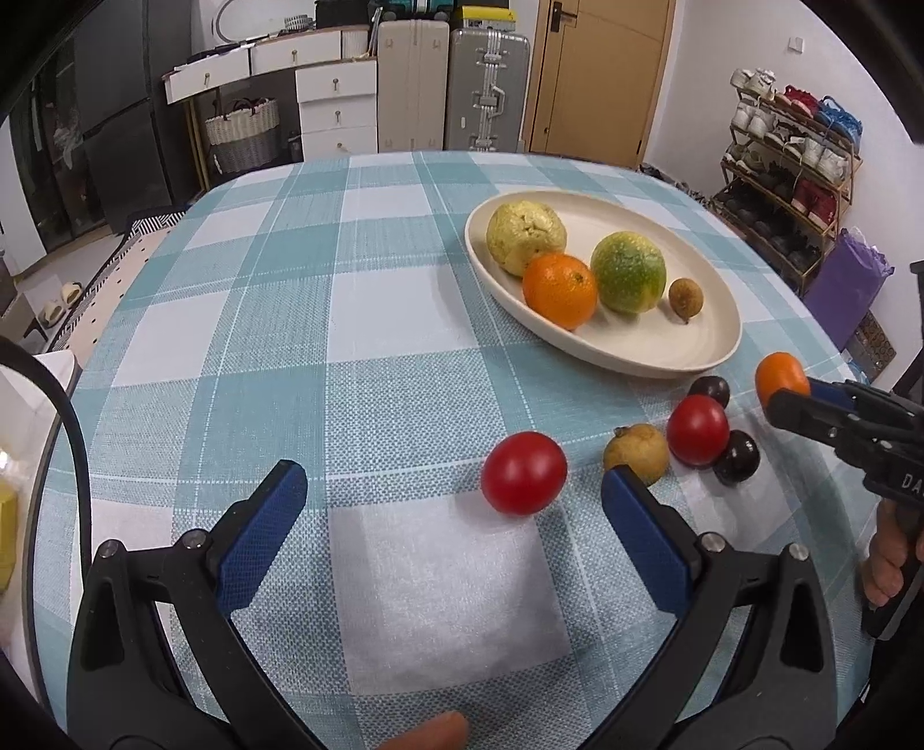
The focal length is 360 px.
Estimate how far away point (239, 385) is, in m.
0.169
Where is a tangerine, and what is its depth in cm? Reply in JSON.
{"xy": [559, 285], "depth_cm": 18.1}
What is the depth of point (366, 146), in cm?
148.5
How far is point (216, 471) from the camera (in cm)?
13.5
